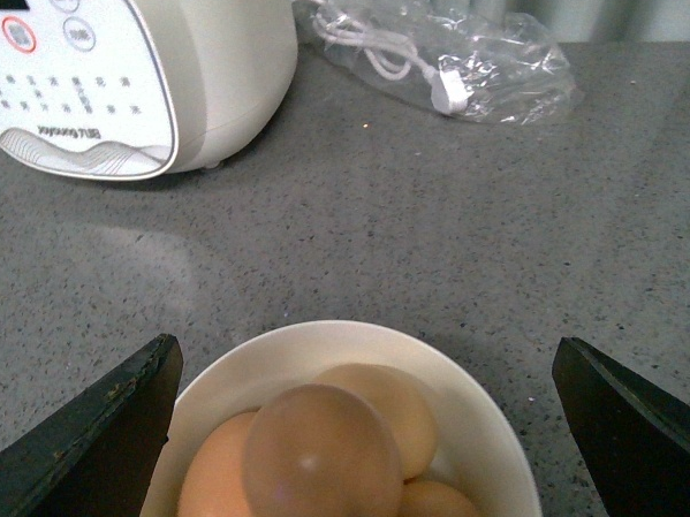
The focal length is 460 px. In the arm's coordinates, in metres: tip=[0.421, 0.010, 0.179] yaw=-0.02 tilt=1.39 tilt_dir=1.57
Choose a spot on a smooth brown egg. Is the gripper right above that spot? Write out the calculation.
Smooth brown egg: pixel (320, 454)
Spot straight below the gripper: (361, 395)
Offset right in the image ≈ -0.010 m
Offset up in the image ≈ -0.015 m
Image right, in the arm's axes = (cos(yaw), sin(yaw)) = (cos(-0.02), sin(-0.02)) = (1.000, -0.020)
Image up, in the arm's axes = (-sin(yaw), cos(yaw)) = (0.020, 1.000)
Move = offset right × image right + offset up × image up = -0.010 × (1.000, -0.020) + (-0.015) × (0.020, 1.000) = (-0.010, -0.015) m
New position = tip + move = (0.421, 0.010) + (-0.010, -0.015) = (0.411, -0.005) m
Distance to move = √((-0.010)² + (-0.015)²) = 0.018 m
Lined up (within 0.02 m)? 0.018 < 0.02, so yes
